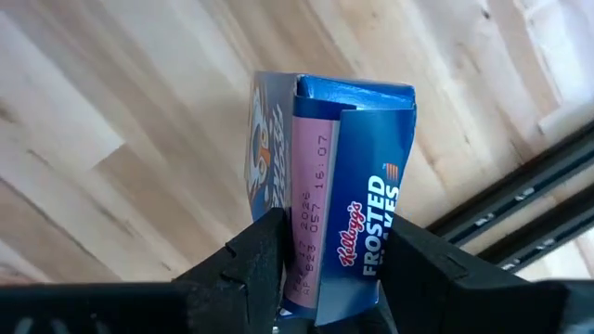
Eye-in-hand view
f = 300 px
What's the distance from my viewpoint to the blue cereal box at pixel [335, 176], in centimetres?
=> approximately 7.7 centimetres
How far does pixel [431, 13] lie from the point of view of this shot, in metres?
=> approximately 0.208 metres
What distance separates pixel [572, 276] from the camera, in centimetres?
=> approximately 28.1 centimetres
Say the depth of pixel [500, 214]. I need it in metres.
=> approximately 0.241 metres
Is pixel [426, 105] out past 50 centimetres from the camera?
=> nope
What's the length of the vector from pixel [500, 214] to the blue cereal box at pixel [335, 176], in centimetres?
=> approximately 22.5 centimetres
